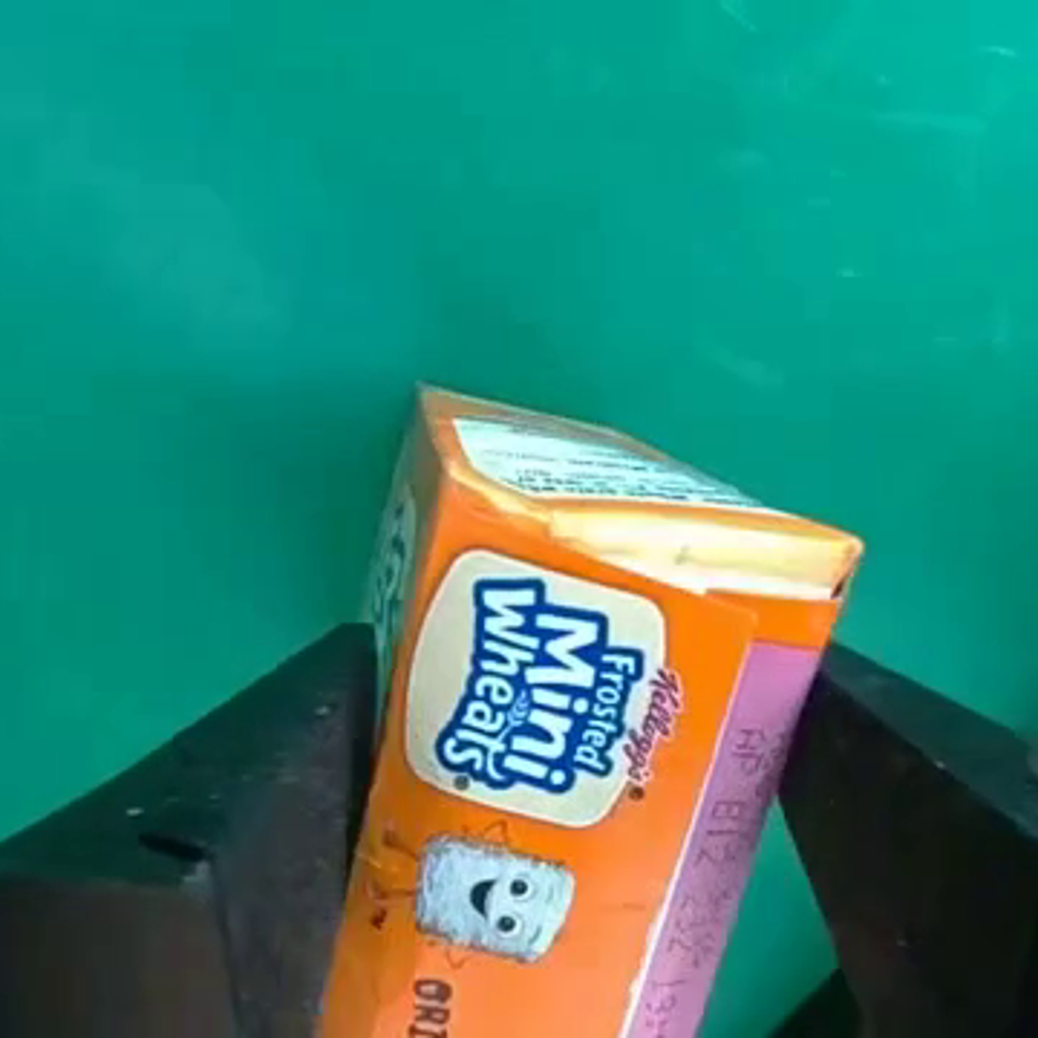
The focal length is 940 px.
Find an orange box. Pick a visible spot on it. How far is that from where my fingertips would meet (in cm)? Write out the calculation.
Where the fingertips would meet: pixel (593, 672), depth ≈ 10.9 cm
Orange box: pixel (606, 604), depth ≈ 8.3 cm
Forward = object depth − fingertip depth = 8.3 − 10.9 = -2.6 cm
Right of the fingertips ≈ -0.1 cm
Down from the fingertips ≈ -1.0 cm
Straight-line distance = √(forward² + right² + down²) = √((-2.6)² + (-0.1)² + (-1.0)²) = 2.8 cm
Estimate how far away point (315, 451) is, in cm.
20.0
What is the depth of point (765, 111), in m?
0.193
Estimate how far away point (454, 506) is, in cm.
8.2
